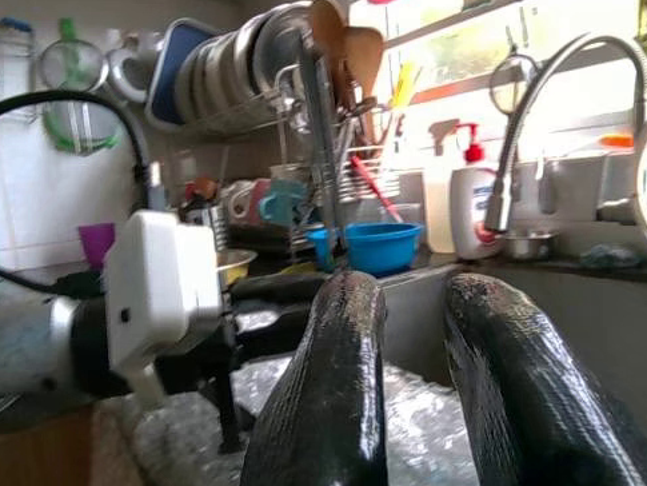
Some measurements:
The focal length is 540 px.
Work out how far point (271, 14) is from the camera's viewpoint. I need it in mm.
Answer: 877 mm.
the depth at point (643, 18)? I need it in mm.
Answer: 584 mm.
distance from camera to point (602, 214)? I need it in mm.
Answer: 591 mm.
